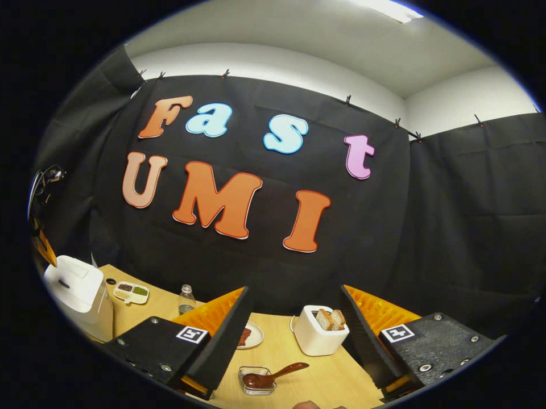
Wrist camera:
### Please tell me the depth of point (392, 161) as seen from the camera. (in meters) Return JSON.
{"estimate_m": 0.857}

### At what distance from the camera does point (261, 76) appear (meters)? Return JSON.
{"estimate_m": 1.205}

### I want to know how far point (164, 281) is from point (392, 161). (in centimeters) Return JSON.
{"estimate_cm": 142.7}

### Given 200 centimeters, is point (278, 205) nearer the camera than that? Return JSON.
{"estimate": true}

